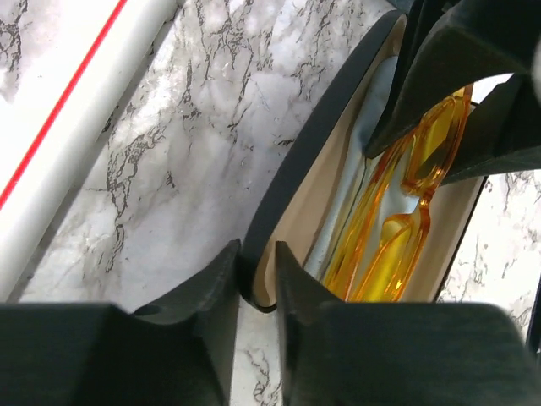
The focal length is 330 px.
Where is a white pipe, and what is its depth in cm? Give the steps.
Location: (30, 202)
Opposite edges: (44, 124), (88, 151)
Span in pixels = sqrt((88 - 44)^2 + (151 - 124)^2) = 52 px
Actual span: about 1.9 cm
Distance from the camera = focal length * actual span / span in pixels = 330 * 1.9 / 52 = 12.1 cm
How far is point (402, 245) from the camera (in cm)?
16.0
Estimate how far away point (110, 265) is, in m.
0.143
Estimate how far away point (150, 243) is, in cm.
15.0
